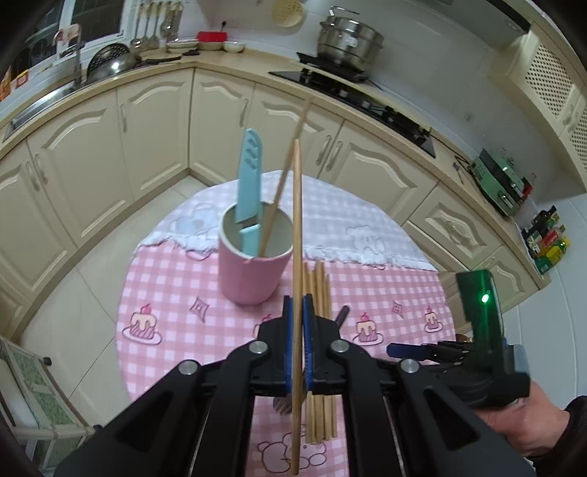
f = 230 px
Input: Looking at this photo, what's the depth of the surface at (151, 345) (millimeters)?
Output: 208 mm
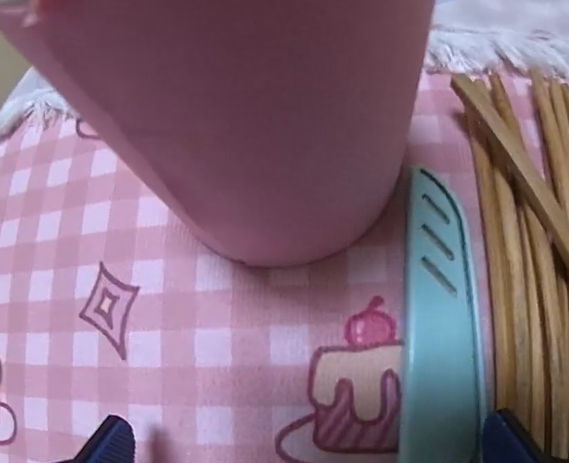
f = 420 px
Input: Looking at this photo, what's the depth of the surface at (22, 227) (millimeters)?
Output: 155 mm
